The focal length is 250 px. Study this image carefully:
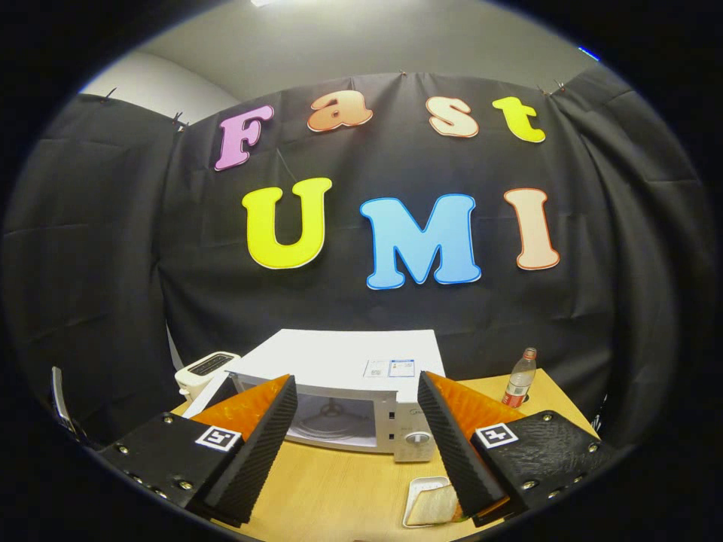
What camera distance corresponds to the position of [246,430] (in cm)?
7.3

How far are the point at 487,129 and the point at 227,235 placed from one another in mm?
986

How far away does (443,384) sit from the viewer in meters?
0.12

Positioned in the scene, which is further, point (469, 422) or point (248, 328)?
point (248, 328)

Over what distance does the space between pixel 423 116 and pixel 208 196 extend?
0.82 meters

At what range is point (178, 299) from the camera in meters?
0.71

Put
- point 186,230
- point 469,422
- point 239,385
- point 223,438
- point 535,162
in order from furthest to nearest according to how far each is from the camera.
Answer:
1. point 186,230
2. point 535,162
3. point 239,385
4. point 469,422
5. point 223,438

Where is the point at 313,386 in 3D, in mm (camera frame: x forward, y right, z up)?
(333, -74, -206)

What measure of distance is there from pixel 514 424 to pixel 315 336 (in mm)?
551

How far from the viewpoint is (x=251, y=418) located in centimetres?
8.4

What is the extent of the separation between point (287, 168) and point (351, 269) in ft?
1.39

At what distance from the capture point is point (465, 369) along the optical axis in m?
0.66

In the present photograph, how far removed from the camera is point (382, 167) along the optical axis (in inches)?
25.99

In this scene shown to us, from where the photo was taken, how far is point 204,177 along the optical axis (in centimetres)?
70.4

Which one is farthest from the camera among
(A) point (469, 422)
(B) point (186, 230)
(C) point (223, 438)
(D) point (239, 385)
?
(B) point (186, 230)

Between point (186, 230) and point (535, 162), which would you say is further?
point (186, 230)

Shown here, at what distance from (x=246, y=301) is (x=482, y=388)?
2.608ft

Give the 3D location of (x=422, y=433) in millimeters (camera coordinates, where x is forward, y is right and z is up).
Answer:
(290, 100, -290)

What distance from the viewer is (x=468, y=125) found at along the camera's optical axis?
615 millimetres

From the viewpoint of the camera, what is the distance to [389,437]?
13.62 inches

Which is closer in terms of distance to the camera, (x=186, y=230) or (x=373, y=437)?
(x=373, y=437)

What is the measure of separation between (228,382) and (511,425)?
0.46 meters

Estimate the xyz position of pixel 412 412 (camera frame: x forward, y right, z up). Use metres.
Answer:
(0.289, 0.076, -0.234)
